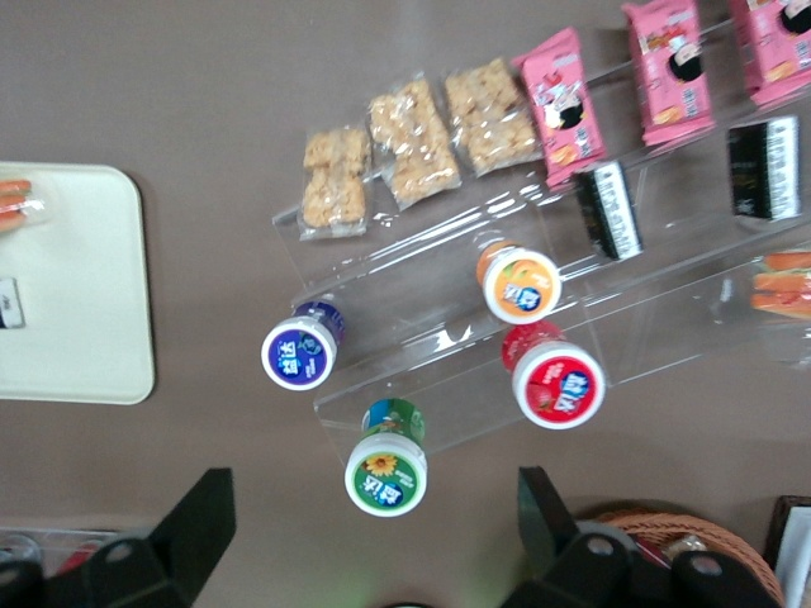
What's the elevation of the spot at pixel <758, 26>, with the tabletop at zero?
Measured up from the tabletop, the spot at pixel <758, 26> is at 62 millimeters.
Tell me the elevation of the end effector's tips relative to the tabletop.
The tool tip's height over the tabletop is 385 millimeters.
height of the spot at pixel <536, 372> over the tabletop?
Relative to the tabletop, the height of the spot at pixel <536, 372> is 232 millimeters.
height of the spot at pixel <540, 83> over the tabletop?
The spot at pixel <540, 83> is 62 millimeters above the tabletop.
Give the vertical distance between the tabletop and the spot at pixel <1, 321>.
The spot at pixel <1, 321> is 29 millimeters above the tabletop.
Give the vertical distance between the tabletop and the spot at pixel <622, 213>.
The spot at pixel <622, 213> is 142 millimeters above the tabletop.
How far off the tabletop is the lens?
The camera is 524 millimeters above the tabletop.
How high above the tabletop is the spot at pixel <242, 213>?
Relative to the tabletop, the height of the spot at pixel <242, 213> is 0 millimeters.
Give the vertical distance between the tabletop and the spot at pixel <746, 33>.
Measured up from the tabletop, the spot at pixel <746, 33> is at 51 millimeters.
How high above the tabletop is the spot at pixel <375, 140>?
The spot at pixel <375, 140> is 17 millimeters above the tabletop.
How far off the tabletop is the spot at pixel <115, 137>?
Measured up from the tabletop, the spot at pixel <115, 137> is at 0 millimeters.
